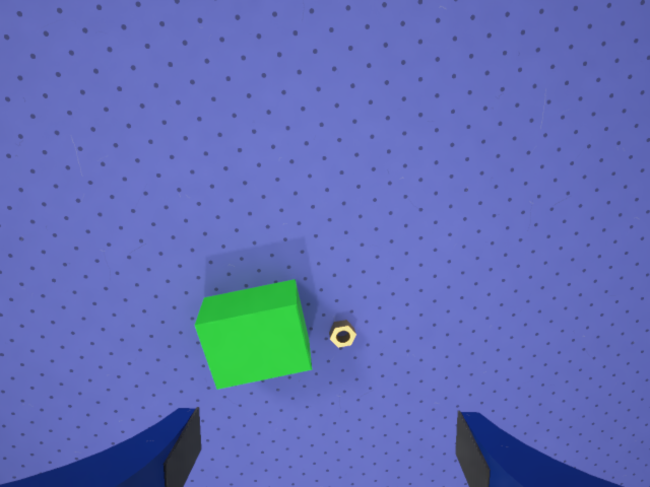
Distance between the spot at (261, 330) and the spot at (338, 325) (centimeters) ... 5
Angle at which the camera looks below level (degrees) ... 68
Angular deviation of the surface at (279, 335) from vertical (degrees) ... 90
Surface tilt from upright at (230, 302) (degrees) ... 0
